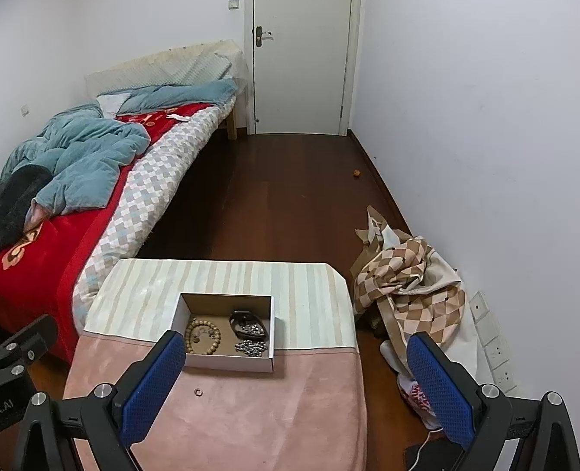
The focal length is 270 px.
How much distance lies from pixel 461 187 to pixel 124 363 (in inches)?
44.35

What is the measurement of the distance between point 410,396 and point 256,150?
2.026m

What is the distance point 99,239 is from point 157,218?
226 millimetres

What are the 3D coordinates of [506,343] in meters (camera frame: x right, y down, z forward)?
(0.638, 0.303, 0.545)

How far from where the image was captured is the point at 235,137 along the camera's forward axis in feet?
7.657

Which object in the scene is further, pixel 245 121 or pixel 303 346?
pixel 245 121

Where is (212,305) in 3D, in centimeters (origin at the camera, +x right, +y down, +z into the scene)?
(-14.8, 13.2, 48.1)

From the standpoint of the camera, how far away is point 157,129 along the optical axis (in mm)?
1213

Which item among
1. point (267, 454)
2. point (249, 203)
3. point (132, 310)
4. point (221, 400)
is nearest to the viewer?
point (267, 454)

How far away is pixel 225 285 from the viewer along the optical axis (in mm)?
561

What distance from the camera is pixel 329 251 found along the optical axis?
1.285 m

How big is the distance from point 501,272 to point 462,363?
0.311m

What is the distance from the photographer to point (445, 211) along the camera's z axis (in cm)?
94.8

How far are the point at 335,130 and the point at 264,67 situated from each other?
0.911 meters

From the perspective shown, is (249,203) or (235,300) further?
(249,203)

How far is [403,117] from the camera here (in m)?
1.266

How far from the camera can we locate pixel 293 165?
193.2 centimetres

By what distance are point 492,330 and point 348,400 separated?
22.98 inches

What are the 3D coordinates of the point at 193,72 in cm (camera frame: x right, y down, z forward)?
(-80.1, -137.1, 182.1)

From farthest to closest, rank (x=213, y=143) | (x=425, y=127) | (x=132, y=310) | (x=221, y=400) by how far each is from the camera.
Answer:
(x=213, y=143), (x=425, y=127), (x=132, y=310), (x=221, y=400)

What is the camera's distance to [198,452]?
302 mm

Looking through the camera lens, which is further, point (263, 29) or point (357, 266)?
point (263, 29)

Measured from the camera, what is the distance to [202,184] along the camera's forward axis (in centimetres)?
172.7
